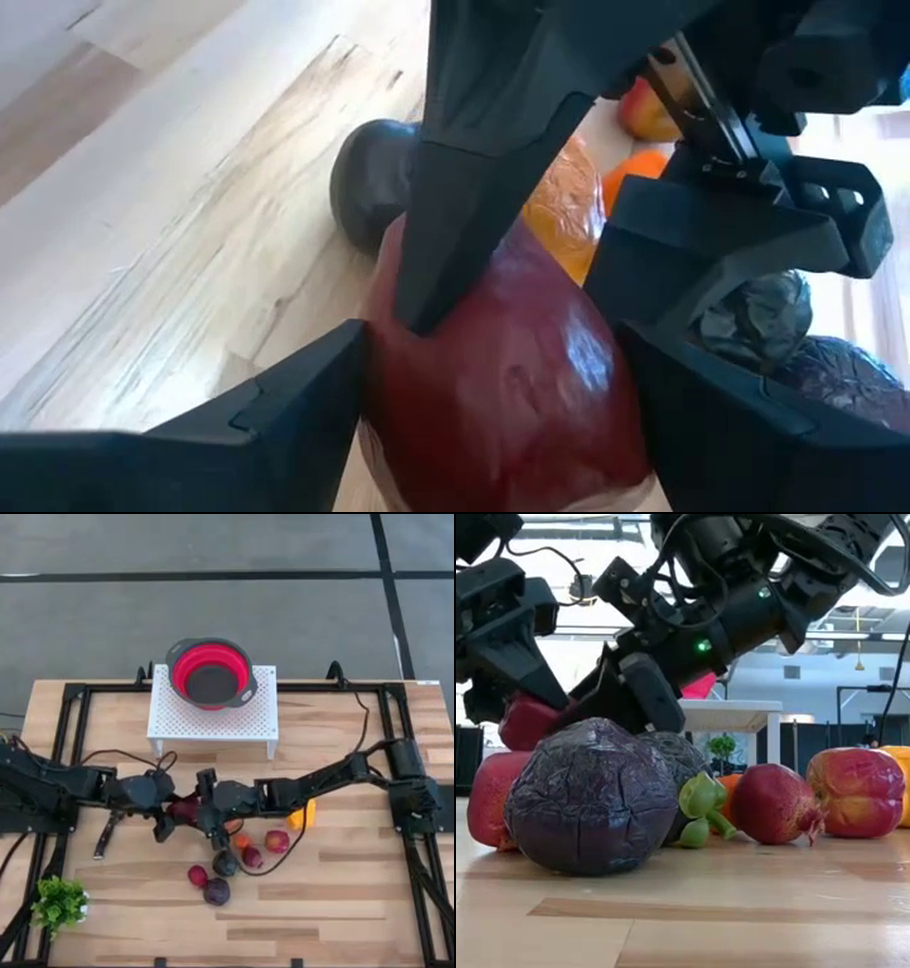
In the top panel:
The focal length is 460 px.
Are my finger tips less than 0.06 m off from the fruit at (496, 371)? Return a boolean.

True

